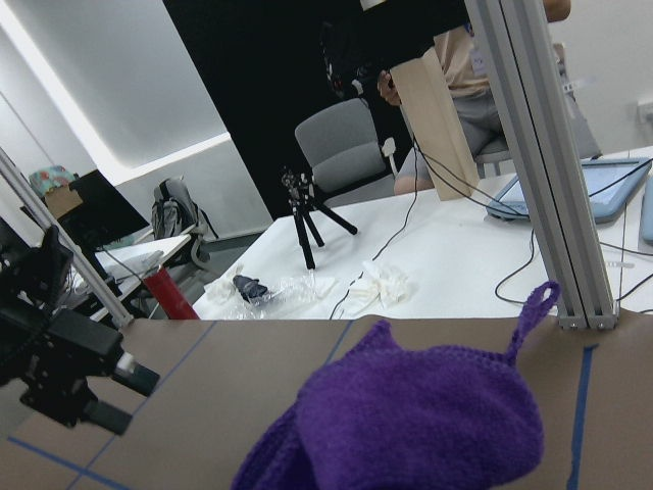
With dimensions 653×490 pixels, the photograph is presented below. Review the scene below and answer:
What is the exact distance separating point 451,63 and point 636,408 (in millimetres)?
1261

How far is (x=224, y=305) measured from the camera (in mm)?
1401

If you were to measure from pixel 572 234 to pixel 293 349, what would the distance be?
53.0 centimetres

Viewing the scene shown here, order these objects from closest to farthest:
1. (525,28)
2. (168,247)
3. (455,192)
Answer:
(525,28) → (455,192) → (168,247)

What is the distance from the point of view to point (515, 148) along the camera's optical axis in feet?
1.721

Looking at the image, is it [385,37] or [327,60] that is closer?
[385,37]

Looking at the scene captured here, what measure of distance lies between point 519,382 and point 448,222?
1085mm

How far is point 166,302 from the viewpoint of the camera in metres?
1.277

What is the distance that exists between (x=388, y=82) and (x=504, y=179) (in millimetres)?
412

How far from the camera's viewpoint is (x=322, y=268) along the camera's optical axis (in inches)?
52.64

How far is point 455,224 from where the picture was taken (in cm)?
121.7

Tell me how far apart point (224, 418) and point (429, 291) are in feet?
1.619

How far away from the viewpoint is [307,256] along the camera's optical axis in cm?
136.5

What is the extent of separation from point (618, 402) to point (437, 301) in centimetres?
47.9

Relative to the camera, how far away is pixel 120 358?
44.6 centimetres

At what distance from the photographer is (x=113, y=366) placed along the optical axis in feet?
1.440

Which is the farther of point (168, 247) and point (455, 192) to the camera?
point (168, 247)

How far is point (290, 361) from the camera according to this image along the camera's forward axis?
2.821 feet

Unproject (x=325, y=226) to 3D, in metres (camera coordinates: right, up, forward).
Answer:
(-0.006, 0.058, 1.578)

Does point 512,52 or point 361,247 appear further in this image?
point 361,247

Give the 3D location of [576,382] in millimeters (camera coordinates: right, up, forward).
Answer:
(298, -166, 564)

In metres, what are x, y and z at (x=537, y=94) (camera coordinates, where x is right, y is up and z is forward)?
(0.214, 0.152, 0.481)

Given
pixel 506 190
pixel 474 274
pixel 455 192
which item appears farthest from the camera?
pixel 455 192
